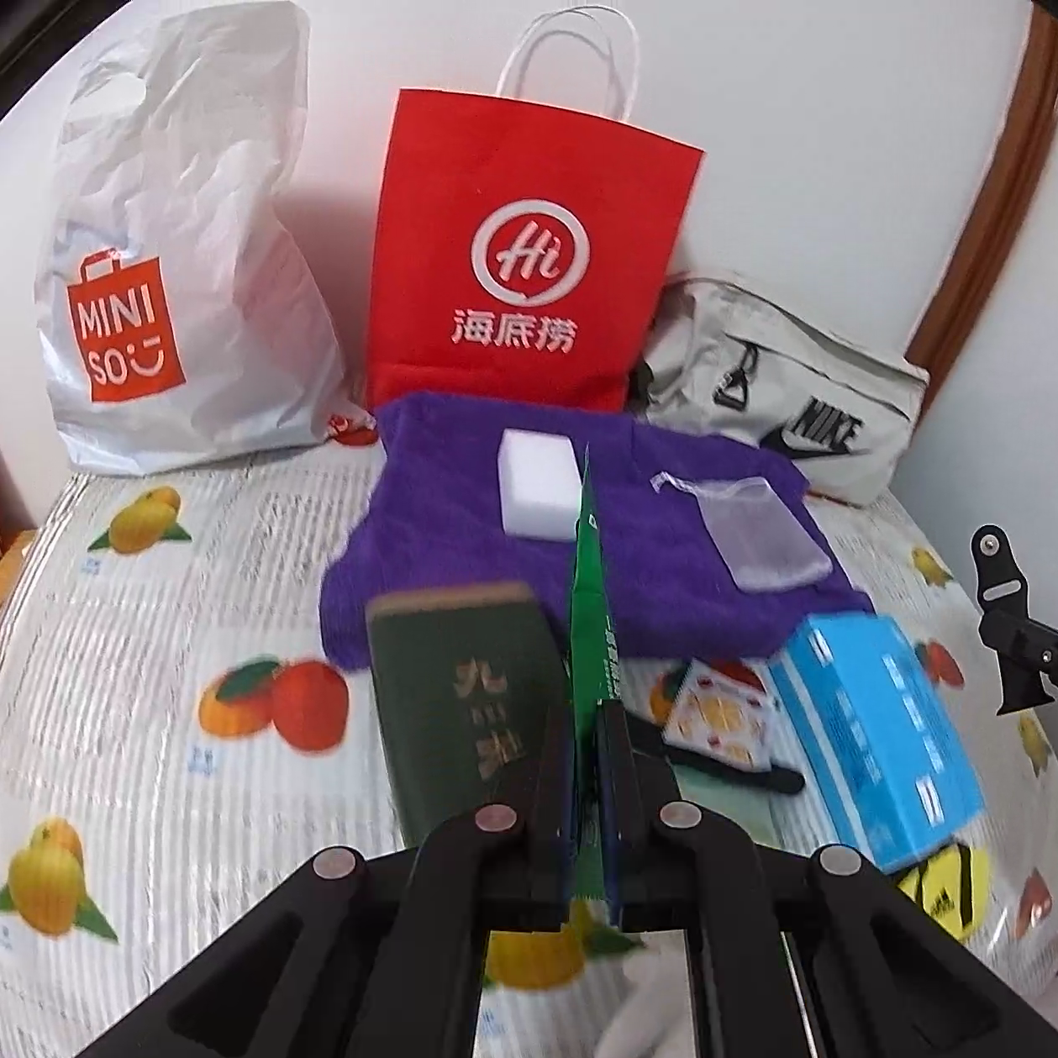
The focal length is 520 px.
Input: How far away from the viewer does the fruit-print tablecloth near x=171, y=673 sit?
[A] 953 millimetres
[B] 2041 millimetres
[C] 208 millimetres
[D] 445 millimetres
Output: C
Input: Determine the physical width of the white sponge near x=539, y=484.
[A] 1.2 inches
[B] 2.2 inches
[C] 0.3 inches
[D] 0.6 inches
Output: B
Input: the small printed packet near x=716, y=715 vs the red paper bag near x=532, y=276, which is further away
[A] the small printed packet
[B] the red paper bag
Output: B
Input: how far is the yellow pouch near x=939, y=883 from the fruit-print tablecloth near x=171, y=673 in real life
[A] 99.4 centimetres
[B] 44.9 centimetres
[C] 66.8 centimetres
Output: B
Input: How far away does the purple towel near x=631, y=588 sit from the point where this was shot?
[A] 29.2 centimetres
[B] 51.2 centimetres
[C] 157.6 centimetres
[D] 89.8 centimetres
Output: A
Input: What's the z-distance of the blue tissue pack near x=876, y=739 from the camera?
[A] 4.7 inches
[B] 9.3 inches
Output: B
